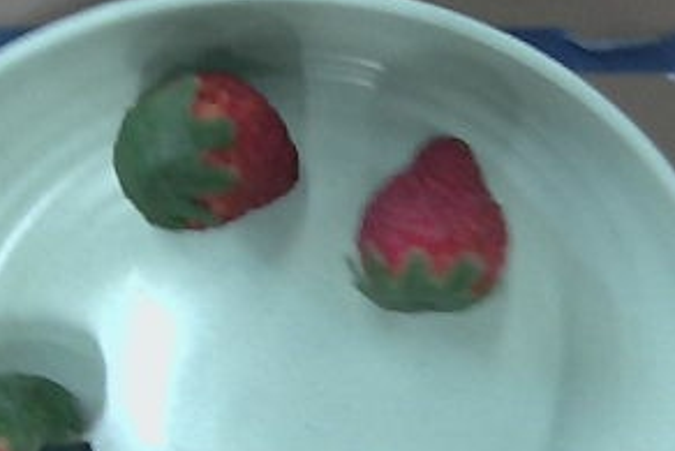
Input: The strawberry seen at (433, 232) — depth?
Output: Approx. 20.1 centimeters
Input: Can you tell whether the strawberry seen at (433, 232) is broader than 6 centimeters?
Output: Nope
